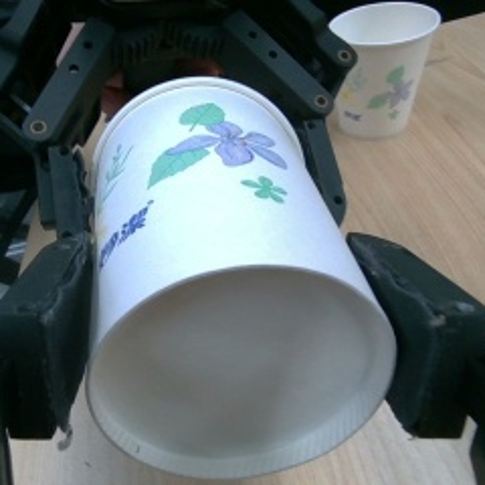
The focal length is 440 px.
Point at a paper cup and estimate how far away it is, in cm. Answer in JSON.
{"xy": [241, 362], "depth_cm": 7.9}
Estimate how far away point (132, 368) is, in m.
0.079
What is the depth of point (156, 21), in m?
0.159
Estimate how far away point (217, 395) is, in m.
0.082
